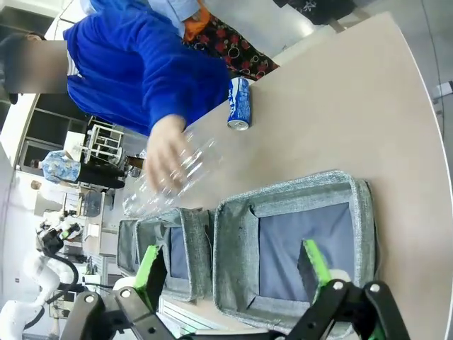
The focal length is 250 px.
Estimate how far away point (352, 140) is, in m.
0.39
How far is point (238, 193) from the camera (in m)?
0.59
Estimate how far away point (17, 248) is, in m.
4.06
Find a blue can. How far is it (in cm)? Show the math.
Location: (239, 90)
Edge pixels: (238, 130), (241, 77)
Span in the image = √((241 − 238)² + (130 − 77)²) = 53 px
Real span ≈ 13.2 cm
Distance from the camera = focal length × real span ÷ span in the image = 250 × 13.2 ÷ 53 = 62.3 cm
